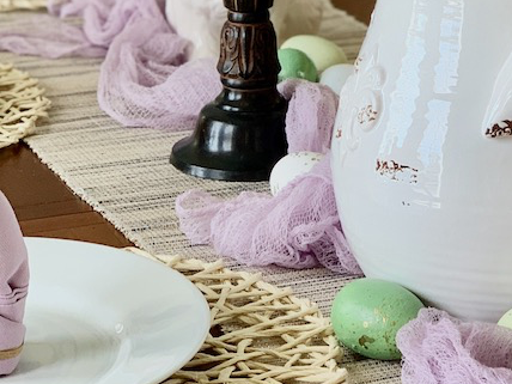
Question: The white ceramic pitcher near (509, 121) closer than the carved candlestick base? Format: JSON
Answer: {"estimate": true}

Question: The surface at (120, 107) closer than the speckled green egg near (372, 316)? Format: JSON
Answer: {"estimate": false}

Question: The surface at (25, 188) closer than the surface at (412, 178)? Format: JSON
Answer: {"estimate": false}

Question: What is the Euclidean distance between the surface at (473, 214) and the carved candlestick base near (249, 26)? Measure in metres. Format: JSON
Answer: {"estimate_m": 0.42}

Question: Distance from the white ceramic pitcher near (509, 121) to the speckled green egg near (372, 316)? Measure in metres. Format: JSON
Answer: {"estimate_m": 0.15}

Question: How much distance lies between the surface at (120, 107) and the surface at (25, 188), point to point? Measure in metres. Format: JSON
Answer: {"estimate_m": 0.21}

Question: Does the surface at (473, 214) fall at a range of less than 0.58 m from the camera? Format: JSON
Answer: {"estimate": false}

